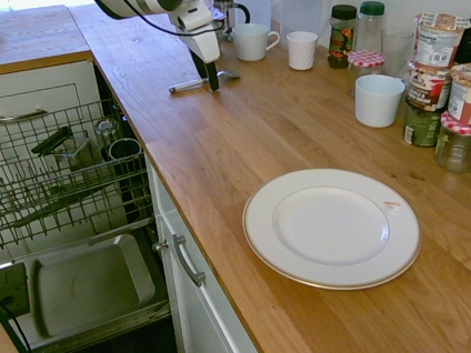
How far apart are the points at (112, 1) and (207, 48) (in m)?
0.206
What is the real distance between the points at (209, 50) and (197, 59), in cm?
15.5
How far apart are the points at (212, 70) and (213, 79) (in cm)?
2.5
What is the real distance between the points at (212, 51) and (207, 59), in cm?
2.1
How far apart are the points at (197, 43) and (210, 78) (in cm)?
11.6
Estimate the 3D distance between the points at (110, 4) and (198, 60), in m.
0.274
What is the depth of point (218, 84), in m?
1.043
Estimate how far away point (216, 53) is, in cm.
94.5
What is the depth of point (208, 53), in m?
0.937
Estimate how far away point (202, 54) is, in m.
0.934
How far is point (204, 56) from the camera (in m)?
0.937
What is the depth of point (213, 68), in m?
1.007
